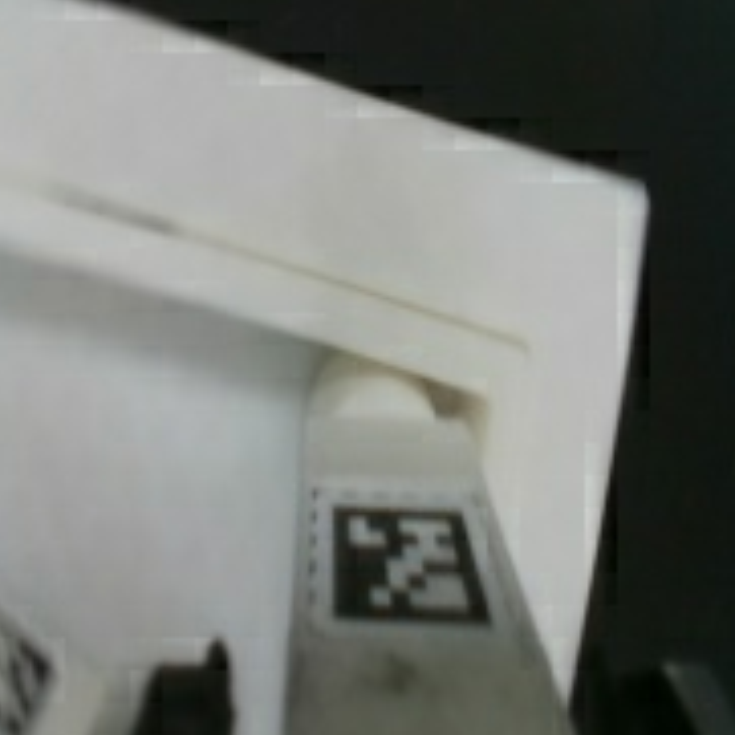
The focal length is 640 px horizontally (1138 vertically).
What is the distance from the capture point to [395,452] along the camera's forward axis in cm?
10.2

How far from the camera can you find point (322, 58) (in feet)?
0.486

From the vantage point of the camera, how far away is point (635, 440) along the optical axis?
167 mm

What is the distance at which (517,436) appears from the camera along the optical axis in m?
0.134

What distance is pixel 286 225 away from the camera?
0.405ft

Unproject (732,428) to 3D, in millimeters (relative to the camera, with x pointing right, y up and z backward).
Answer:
(96, -9, -169)

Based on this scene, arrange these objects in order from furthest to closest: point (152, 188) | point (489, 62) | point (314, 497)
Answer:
point (489, 62), point (152, 188), point (314, 497)

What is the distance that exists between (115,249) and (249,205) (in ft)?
0.084

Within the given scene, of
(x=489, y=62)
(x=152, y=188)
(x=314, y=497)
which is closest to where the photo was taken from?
(x=314, y=497)

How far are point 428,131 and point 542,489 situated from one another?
49mm

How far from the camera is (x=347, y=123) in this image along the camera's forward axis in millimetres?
122

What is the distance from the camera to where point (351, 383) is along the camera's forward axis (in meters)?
0.132

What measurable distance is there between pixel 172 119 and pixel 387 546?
65 mm

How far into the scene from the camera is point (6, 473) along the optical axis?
0.150m

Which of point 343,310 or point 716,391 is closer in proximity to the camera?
point 343,310

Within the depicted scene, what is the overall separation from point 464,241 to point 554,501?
3.7cm

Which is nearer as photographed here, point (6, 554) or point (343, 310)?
point (343, 310)

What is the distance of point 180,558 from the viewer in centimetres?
15.6

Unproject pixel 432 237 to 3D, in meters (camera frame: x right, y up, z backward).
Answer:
(0.013, 0.014, -0.127)

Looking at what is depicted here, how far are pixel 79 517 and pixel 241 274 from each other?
61mm

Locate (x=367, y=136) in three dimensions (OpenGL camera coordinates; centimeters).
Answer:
(0.0, 2.5, -12.3)

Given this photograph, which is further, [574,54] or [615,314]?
[574,54]

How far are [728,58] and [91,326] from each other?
155 millimetres
